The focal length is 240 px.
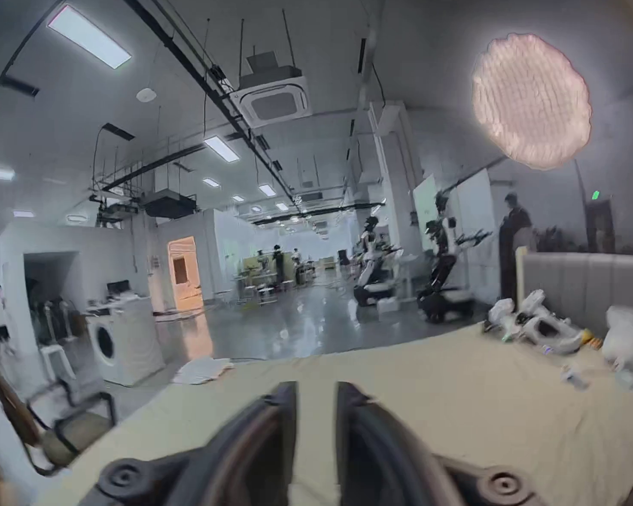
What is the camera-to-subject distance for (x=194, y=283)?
6.75m

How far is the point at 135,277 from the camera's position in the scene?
19.900 feet

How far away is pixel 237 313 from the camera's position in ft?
16.95

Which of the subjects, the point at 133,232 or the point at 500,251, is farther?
the point at 133,232

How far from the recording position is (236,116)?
12.292 feet

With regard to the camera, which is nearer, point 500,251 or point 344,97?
point 500,251

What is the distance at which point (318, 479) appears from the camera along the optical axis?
365 mm

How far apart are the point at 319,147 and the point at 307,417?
8193mm

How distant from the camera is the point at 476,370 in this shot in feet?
2.27

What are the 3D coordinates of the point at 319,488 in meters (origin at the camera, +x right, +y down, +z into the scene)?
(0.005, 0.477, 0.338)

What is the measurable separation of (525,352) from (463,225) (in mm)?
3042

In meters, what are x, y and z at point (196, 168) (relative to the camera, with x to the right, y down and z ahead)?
(-3.811, -2.826, 7.015)

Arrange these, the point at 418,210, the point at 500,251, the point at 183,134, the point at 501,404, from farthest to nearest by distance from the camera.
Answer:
the point at 183,134
the point at 418,210
the point at 500,251
the point at 501,404

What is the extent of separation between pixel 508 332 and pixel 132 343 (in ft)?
9.58

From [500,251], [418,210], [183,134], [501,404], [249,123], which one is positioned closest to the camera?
[501,404]

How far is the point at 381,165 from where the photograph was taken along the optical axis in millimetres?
6267

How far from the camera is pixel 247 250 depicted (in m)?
7.52

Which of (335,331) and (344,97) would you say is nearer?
(335,331)

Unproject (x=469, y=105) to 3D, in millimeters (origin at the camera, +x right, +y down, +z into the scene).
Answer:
(4372, -4497, 5437)

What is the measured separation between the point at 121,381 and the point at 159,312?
5.32 metres

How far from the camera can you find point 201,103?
14.904ft

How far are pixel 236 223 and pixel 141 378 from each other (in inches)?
237.80

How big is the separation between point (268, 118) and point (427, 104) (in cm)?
508.7
